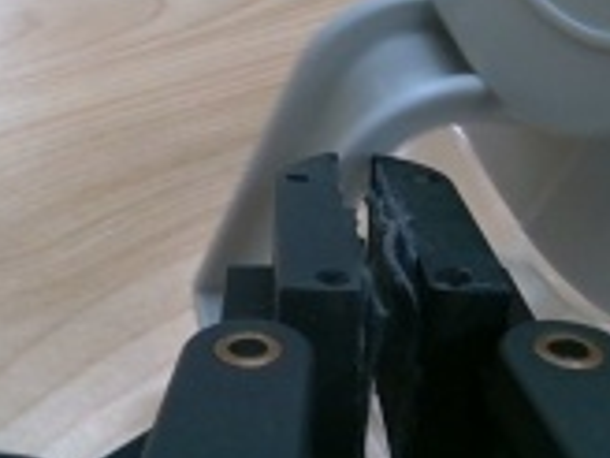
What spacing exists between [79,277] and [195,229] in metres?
0.032

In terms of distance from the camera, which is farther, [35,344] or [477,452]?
[35,344]

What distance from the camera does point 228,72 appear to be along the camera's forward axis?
9.39 inches

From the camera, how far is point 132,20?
24.1cm

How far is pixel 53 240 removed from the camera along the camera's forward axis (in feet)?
0.588

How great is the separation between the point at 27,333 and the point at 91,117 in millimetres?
68

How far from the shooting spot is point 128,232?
0.187m

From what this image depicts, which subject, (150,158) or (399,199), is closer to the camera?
(399,199)

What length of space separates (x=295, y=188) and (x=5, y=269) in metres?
0.096

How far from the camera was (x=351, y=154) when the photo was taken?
0.383 feet

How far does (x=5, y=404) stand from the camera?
15.1cm

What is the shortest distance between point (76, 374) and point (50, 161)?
59 mm

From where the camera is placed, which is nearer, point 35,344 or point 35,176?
point 35,344

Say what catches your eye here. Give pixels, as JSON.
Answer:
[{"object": "curved white handle", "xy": [332, 83]}]

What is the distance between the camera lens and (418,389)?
0.081 metres

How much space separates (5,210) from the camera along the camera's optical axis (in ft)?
0.591

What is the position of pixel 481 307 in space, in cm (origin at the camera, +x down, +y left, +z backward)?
(0.7, -1.7, -7.8)

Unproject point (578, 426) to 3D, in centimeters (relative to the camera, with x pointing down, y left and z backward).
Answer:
(1.5, -2.1, -6.3)
